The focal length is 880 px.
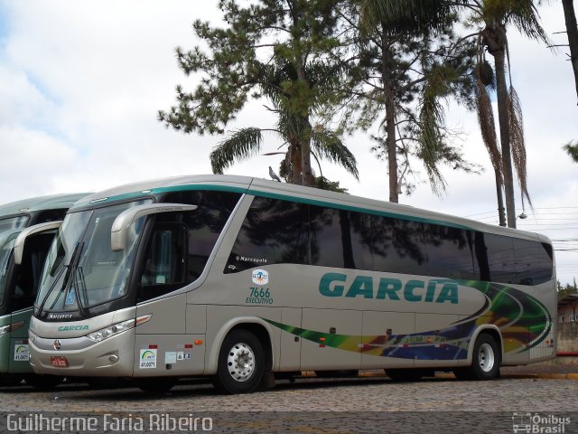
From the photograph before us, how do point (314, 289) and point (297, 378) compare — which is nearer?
point (314, 289)

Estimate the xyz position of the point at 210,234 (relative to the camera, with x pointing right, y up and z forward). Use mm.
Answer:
(-1126, -254, 12664)

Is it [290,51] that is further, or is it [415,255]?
[290,51]

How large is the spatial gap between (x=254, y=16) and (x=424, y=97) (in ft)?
17.6

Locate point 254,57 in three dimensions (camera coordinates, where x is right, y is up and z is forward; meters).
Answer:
(-0.96, 4.38, 24.14)

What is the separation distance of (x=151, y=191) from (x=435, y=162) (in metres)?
12.8

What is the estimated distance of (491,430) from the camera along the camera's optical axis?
26.9 ft

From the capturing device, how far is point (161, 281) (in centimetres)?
1205

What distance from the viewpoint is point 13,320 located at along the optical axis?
14211 mm

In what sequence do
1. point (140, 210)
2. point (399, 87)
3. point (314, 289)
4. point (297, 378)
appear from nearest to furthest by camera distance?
point (140, 210) → point (314, 289) → point (297, 378) → point (399, 87)

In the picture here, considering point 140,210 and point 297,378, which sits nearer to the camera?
point 140,210

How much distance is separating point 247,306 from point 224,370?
1.01 meters

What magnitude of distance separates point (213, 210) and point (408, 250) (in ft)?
16.6

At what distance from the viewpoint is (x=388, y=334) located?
51.7 feet

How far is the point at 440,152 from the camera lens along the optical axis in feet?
79.0

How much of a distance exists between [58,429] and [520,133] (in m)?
17.9

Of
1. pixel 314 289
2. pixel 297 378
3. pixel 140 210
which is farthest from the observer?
pixel 297 378

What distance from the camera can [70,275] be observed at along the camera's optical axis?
1242 cm

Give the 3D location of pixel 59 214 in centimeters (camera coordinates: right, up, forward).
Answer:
(-415, 4, 1585)

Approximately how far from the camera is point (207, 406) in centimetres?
1080

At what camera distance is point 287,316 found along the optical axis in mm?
13766

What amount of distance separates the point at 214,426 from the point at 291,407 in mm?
2255

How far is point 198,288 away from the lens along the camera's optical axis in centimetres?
1241
